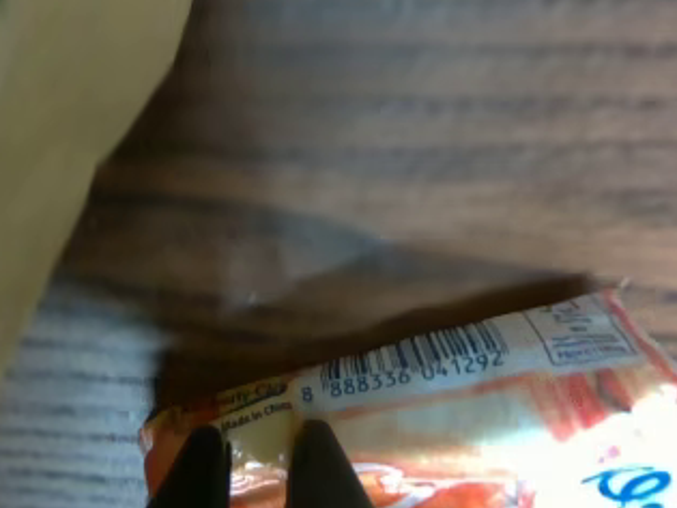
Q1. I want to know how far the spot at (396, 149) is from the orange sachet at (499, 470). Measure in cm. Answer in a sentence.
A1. The distance from the spot at (396, 149) to the orange sachet at (499, 470) is 4.4 cm.

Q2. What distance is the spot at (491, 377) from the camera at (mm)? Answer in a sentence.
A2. In this image, the depth of the spot at (491, 377) is roughly 97 mm.

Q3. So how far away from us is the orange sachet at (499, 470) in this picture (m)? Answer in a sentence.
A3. The camera is separated from the orange sachet at (499, 470) by 0.094 m.

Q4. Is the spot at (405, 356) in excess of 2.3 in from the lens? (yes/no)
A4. yes

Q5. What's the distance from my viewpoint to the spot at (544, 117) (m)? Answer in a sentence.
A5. The camera is separated from the spot at (544, 117) by 0.101 m.

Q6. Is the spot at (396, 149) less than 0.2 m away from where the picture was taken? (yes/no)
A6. yes

